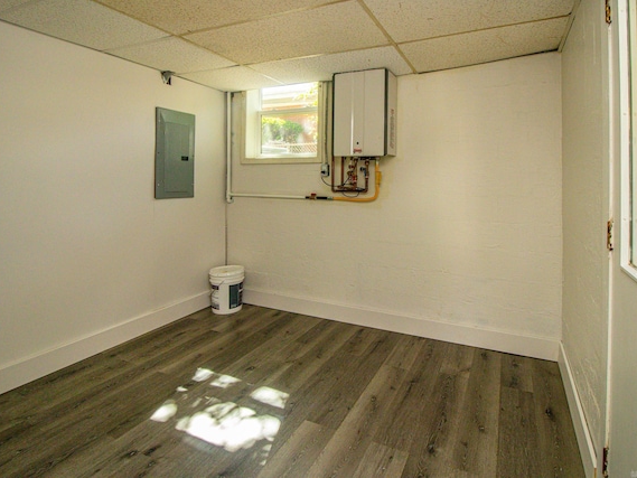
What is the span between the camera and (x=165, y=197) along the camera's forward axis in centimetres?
346

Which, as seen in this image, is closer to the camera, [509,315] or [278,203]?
[509,315]

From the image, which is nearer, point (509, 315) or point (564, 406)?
point (564, 406)

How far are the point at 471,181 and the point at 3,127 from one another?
328 cm

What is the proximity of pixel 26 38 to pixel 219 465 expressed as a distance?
109 inches

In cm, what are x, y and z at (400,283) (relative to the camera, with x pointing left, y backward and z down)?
(-73, -348, 40)

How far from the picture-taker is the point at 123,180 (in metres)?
3.08

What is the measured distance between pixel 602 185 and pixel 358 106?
2.00 meters

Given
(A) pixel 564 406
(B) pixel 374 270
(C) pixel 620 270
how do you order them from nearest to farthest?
1. (C) pixel 620 270
2. (A) pixel 564 406
3. (B) pixel 374 270

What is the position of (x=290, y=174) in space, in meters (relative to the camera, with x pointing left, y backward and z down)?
(0.29, -3.92, -0.66)

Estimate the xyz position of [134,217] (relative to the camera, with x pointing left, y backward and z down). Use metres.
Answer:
(1.54, -3.20, -0.18)

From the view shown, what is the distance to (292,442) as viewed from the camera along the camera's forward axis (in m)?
1.97

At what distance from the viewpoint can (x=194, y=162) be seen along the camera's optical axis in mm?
3772

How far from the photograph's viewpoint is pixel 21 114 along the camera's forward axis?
2397 millimetres

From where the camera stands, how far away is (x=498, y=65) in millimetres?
2999

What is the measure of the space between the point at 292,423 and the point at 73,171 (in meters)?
2.27

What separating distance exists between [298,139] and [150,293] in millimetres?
2081

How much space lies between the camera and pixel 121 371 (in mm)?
2673

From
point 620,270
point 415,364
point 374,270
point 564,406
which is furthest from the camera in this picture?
point 374,270

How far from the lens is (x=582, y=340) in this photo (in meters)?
2.07

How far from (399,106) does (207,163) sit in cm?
197

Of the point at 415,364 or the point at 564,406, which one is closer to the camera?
the point at 564,406

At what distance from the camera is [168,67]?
10.6 feet
